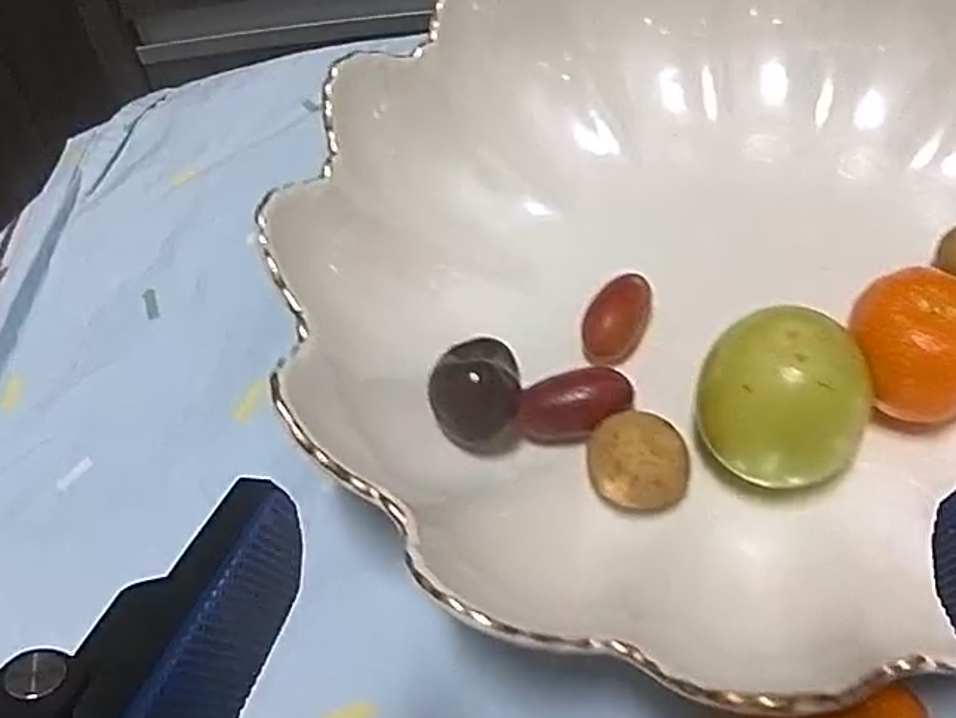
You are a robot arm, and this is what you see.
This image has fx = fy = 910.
(1) Knock the brown round fruit at x=639, y=466 into the tangerine at x=927, y=333: which way does the tangerine at x=927, y=333 go on camera, left or right?
(A) left
(B) right
Solution: B
(2) Would panning the wrist camera slightly left bring the green fruit at x=778, y=405 nearer the image centre?
(A) yes
(B) no
Solution: B
(3) Which would need a bigger patch of clear table to be put down, the brown round fruit at x=639, y=466 or the green fruit at x=778, y=405?
(A) the green fruit
(B) the brown round fruit
Solution: A
(4) If the tangerine at x=927, y=333's image x-coordinate (increasing rightward) were mistakenly reported using the green fruit at x=778, y=405's, would the value be too large or too small?
(A) too small
(B) too large
Solution: A
(5) Would the green fruit at x=778, y=405 overhang the gripper more than the brown round fruit at x=639, y=466 does?
(A) no
(B) yes
Solution: B
